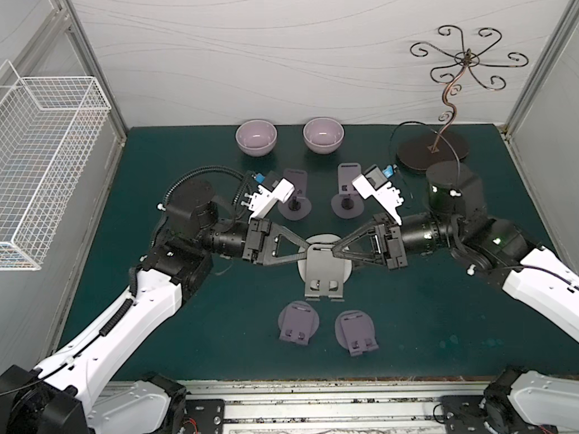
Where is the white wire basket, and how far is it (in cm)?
(0, 187), 70.4 cm
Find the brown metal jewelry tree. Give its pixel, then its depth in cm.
(438, 148), 116.6 cm
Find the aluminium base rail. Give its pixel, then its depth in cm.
(263, 416), 76.5 cm
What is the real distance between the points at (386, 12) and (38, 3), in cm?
78.0
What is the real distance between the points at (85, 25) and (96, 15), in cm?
4.4
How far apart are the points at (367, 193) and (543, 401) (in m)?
0.39
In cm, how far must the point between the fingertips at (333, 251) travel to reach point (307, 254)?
4.0
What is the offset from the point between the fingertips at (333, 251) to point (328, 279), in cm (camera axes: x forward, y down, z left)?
0.2, 4.2, 0.8
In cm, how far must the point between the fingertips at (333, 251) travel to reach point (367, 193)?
10.5
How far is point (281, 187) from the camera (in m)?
0.65
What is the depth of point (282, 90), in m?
1.16
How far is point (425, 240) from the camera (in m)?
0.59
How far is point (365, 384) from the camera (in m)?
0.82
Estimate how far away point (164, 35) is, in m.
1.02
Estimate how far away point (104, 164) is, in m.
1.19
